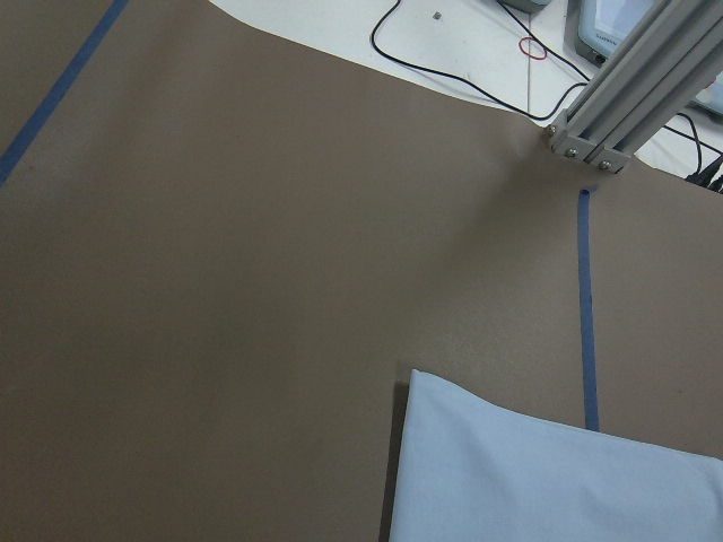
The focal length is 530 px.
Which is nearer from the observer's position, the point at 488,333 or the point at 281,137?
the point at 488,333

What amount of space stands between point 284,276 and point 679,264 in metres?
0.33

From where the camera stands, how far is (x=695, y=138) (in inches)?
26.98

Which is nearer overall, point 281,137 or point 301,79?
point 281,137

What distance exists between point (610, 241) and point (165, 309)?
0.34 m

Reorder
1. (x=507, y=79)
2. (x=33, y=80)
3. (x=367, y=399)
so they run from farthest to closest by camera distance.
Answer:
(x=507, y=79) → (x=33, y=80) → (x=367, y=399)

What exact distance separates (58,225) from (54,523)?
0.16 m

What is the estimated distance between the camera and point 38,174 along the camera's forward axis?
0.32 metres

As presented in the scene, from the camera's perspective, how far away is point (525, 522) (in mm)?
299

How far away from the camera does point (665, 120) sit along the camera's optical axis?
0.40 metres

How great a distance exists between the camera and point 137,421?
27.2 centimetres

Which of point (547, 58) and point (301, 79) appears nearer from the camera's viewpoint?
point (301, 79)

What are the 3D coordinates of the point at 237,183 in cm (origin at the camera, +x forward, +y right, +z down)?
(35.6, -8.4, -6.1)

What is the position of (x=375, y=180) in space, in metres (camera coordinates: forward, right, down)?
(0.389, 0.010, -0.070)

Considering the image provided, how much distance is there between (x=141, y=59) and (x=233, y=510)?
0.32 metres

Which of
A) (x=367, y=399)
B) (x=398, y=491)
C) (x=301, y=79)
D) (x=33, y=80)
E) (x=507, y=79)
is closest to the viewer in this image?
(x=398, y=491)

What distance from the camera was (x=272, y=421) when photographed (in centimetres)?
29.0

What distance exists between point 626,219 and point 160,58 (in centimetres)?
39.1

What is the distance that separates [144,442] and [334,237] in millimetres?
169

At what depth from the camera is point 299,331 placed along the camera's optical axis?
31.8 cm

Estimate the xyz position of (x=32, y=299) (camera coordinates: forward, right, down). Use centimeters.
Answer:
(28.6, -18.0, 1.4)

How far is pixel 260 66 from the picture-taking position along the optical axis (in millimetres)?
412

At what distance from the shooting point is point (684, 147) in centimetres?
67.5
